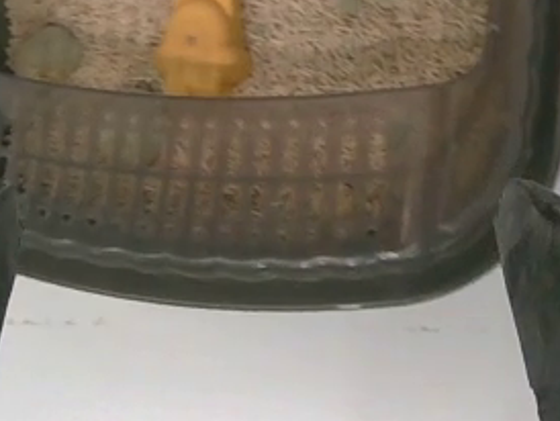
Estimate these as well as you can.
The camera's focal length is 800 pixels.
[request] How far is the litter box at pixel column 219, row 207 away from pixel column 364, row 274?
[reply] 0.054 m
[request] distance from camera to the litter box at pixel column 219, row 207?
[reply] I'd estimate 0.278 m.
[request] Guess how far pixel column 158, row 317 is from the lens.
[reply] 0.358 m from the camera.
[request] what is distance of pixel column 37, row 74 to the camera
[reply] Depth: 0.350 m.
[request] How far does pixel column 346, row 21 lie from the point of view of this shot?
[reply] It's roughly 0.316 m from the lens.
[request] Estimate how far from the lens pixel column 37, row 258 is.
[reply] 0.296 m.
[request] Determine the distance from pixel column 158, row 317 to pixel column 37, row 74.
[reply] That's roughly 0.120 m.
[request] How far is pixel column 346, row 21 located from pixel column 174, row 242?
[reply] Just about 0.113 m.
